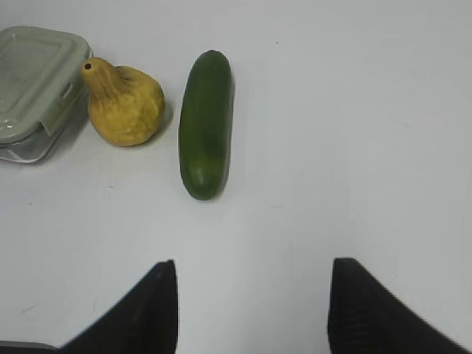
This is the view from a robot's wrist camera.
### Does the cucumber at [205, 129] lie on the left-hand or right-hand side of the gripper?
left

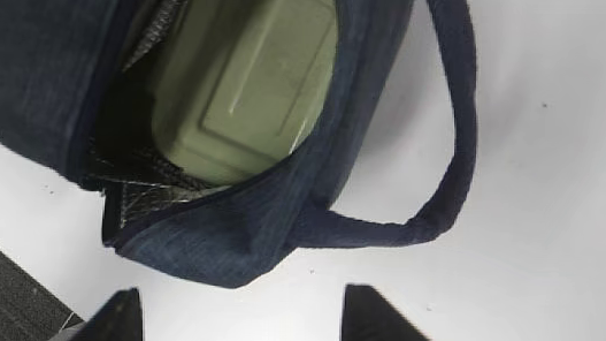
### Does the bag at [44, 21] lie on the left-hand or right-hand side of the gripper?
left

